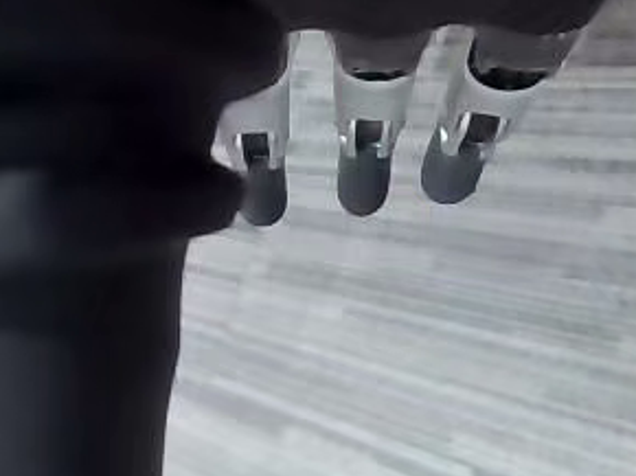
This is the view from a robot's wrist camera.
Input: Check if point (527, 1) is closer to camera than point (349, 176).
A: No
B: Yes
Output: B
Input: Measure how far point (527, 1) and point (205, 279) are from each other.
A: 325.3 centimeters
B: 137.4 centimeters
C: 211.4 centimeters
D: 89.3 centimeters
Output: D
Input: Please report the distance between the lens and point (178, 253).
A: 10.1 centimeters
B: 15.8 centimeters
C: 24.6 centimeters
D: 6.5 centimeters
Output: D
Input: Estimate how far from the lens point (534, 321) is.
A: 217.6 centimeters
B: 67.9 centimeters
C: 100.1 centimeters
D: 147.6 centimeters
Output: B
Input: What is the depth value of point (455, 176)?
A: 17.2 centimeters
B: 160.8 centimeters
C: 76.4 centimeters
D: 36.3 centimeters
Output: A
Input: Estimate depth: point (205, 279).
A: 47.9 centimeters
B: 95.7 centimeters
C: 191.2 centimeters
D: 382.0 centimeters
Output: B
